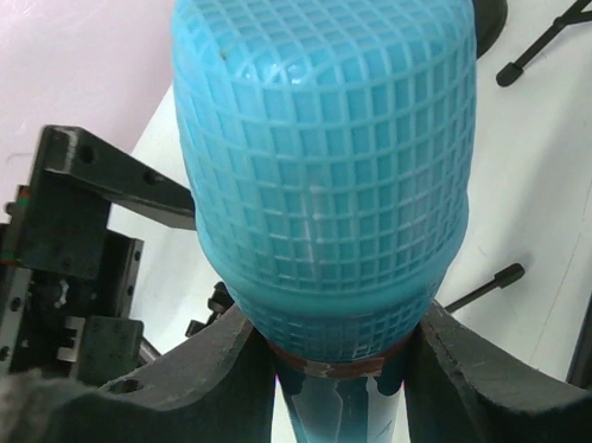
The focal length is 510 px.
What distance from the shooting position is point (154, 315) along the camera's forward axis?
24.74 inches

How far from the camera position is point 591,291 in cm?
31.0

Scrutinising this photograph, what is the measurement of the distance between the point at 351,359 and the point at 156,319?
1.865 feet

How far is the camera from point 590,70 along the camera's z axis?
392 mm

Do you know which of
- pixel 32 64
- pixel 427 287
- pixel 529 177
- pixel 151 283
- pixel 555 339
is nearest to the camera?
pixel 427 287

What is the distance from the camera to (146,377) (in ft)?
0.263

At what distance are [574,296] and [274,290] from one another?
12.97 inches

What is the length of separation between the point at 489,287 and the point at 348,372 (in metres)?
0.306

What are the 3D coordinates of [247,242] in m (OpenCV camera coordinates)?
(-0.007, 0.003, 0.072)

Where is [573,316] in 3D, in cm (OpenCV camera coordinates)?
(19.0, 6.5, 33.2)

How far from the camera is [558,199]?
369 mm

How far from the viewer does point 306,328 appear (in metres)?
0.082

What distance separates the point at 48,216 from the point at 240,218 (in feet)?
0.593

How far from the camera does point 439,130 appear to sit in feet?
0.208

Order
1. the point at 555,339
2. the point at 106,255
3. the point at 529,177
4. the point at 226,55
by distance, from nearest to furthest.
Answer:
1. the point at 226,55
2. the point at 106,255
3. the point at 555,339
4. the point at 529,177

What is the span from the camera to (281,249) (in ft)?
0.229

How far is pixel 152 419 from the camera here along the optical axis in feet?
0.158

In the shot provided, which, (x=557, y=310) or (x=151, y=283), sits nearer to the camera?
(x=557, y=310)

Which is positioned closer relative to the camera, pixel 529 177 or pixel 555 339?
pixel 555 339

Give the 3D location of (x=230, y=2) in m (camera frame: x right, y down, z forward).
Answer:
(-0.008, -0.027, 0.064)

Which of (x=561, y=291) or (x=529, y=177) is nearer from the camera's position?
(x=561, y=291)

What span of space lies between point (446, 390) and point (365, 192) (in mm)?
35

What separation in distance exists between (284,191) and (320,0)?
0.078 feet
